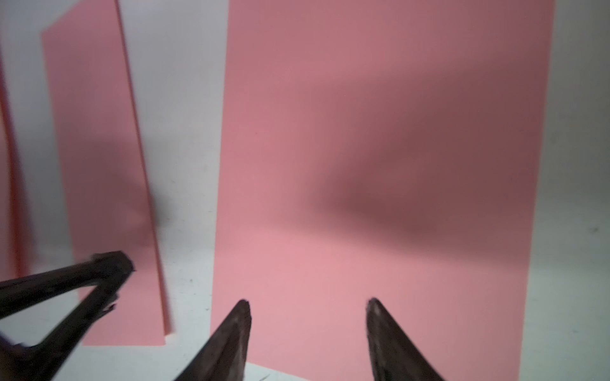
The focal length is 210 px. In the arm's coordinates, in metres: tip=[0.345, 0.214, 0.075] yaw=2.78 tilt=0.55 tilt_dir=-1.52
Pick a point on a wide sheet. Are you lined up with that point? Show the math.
Wide sheet: at (380, 148)
Going straight down, the gripper lands at: (327, 268)
Error right in the image ≈ 0.036 m
Error up in the image ≈ 0.077 m
Image right, in the arm's axes = (cos(yaw), sin(yaw)) = (cos(2.78), sin(2.78)) = (-0.935, 0.354)
Image up, in the arm's axes = (-sin(yaw), cos(yaw)) = (-0.354, -0.935)
Move = error right · image right + error up · image up = 0.036 · (-0.935, 0.354) + 0.077 · (-0.354, -0.935) = (-0.061, -0.059) m
New position = tip + move = (0.345, 0.214) + (-0.061, -0.059) = (0.284, 0.155) m
Distance to move = √((-0.061)² + (-0.059)²) = 0.085 m
Lined up (within 0.02 m)? 0.085 ≥ 0.02, so no
